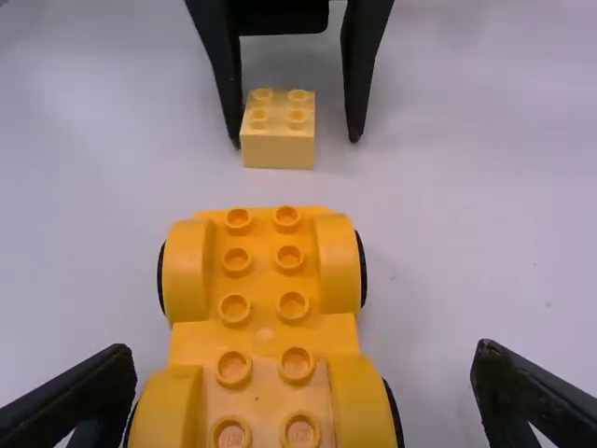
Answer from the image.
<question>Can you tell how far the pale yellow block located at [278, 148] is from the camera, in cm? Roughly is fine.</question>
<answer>It's roughly 16 centimeters from the lens.</answer>
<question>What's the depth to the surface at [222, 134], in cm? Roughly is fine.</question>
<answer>The camera is 19 centimeters from the surface at [222, 134].</answer>
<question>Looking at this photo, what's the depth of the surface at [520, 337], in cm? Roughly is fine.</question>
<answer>12 centimeters.</answer>
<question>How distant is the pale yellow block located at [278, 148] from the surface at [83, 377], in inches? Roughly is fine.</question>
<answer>Estimated: 5 inches.</answer>
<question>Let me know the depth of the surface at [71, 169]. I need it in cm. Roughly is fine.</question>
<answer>About 17 centimeters from the camera.</answer>
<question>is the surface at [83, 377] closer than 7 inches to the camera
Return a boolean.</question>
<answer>true</answer>
